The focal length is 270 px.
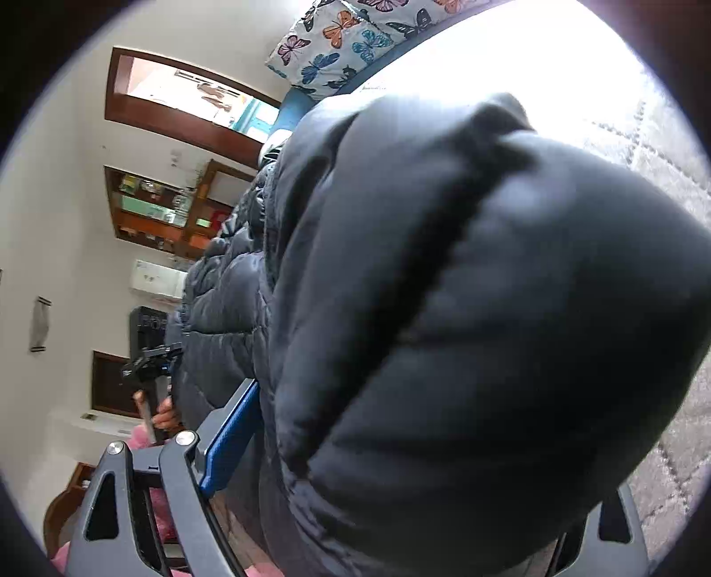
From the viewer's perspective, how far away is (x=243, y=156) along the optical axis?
6.645 feet

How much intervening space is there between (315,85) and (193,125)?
4.116 ft

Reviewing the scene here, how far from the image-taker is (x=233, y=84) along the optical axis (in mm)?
1303

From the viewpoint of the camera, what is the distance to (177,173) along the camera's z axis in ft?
6.67

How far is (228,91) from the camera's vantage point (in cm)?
232.5

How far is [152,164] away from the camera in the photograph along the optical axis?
185.3 cm

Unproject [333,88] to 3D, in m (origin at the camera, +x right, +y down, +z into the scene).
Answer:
(-0.122, -1.215, 1.205)

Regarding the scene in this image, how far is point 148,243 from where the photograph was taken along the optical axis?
3097 mm

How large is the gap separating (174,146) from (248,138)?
694 mm

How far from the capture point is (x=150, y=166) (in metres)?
1.87

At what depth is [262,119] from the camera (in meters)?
2.32

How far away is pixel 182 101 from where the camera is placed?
194.3 centimetres

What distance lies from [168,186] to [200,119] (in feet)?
2.99

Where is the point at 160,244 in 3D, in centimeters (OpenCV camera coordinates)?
(-284.0, -82.6, 319.3)

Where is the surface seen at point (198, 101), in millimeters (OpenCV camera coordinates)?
(-1782, -2269, 2090)
